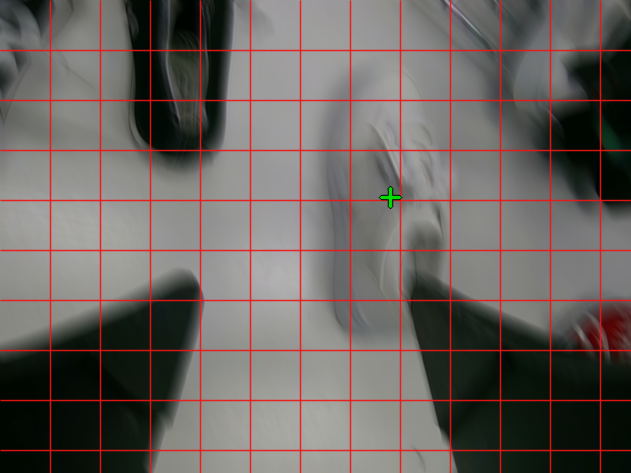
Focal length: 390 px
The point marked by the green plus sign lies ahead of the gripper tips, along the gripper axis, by 13 centimeters.
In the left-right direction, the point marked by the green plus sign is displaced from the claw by 6 centimeters right.
